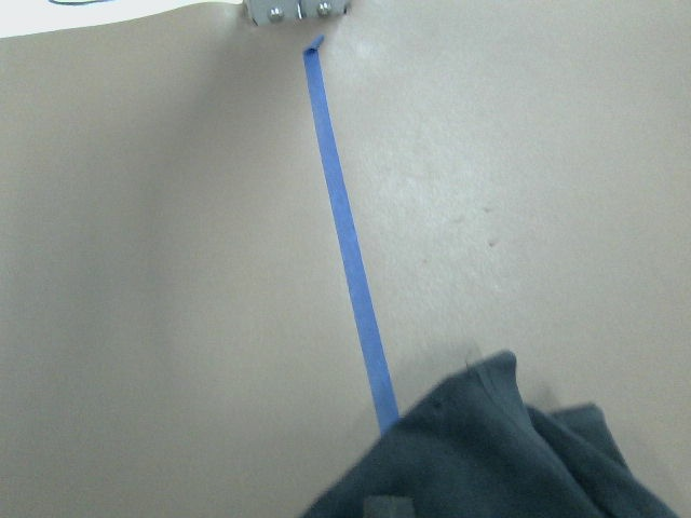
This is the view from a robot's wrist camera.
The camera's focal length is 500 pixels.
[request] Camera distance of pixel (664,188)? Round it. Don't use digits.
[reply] twenty-eight centimetres
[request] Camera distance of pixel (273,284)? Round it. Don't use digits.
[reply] twenty-five centimetres
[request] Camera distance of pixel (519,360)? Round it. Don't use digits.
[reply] twenty-four centimetres
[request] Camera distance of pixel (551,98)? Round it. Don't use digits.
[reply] thirty-one centimetres
